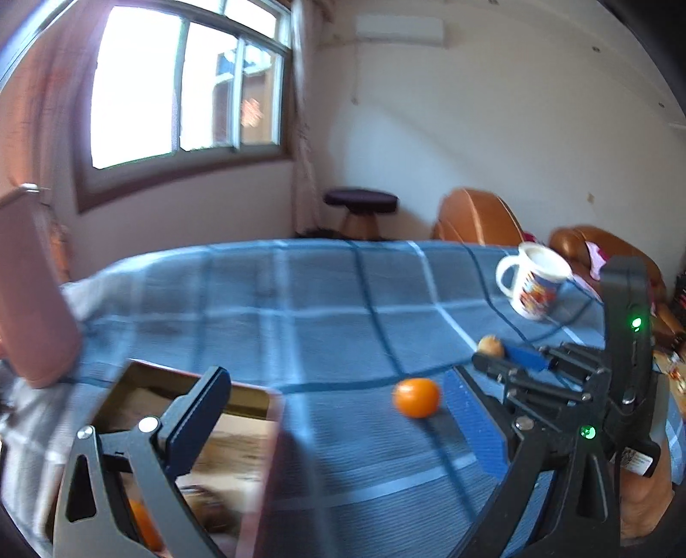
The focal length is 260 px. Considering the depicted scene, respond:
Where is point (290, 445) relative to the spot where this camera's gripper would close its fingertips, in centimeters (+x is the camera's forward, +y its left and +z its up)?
(4.4, 3.4, -8.1)

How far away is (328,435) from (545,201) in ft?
8.891

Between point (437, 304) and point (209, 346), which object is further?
point (437, 304)

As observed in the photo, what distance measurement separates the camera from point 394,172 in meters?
2.145

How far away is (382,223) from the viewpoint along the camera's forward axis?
95.12 inches

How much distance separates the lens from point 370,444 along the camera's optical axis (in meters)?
0.178

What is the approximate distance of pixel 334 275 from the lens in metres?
0.337

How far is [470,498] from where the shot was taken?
0.132m

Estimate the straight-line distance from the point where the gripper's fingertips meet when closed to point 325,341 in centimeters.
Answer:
14.3

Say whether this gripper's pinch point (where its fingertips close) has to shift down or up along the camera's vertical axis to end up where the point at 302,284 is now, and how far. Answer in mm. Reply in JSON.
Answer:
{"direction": "up", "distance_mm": 46}

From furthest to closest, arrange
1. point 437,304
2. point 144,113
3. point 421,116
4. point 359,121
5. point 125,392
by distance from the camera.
point 359,121 → point 421,116 → point 144,113 → point 437,304 → point 125,392

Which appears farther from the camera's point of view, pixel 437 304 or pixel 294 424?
pixel 437 304

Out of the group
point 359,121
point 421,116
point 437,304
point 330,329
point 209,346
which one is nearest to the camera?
point 209,346

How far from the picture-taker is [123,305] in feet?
0.869

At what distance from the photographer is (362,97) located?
73.16 inches

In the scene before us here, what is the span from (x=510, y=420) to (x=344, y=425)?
5.96 inches

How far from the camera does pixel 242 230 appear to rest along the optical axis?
1668mm

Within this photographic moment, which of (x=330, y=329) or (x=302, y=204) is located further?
(x=302, y=204)

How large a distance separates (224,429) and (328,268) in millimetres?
230

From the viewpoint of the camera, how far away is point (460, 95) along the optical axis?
1.584 metres

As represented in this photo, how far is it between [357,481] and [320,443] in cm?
4.2

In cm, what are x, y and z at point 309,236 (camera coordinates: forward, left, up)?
(241.3, 24.1, 53.9)

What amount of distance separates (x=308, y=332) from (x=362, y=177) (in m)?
2.283

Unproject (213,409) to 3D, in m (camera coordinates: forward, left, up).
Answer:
(0.089, 0.048, -0.046)

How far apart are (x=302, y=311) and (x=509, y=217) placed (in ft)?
4.141

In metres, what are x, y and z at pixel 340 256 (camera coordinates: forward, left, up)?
(0.353, -0.007, 0.051)

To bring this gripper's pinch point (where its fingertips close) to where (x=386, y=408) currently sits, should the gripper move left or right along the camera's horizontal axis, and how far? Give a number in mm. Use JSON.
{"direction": "right", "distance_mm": 44}
